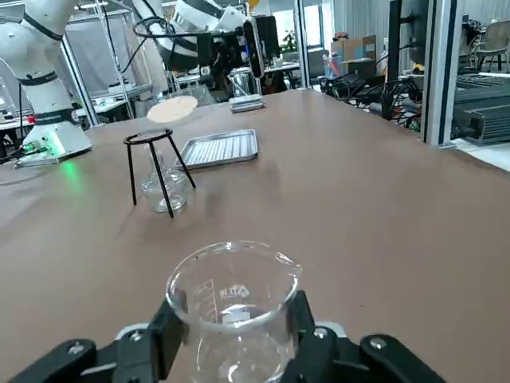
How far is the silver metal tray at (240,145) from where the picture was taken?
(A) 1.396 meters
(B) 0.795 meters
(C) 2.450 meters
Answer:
B
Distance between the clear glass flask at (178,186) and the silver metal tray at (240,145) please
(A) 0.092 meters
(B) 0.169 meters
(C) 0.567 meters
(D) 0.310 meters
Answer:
D
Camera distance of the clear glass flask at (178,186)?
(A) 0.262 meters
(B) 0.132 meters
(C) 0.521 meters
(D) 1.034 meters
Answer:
C
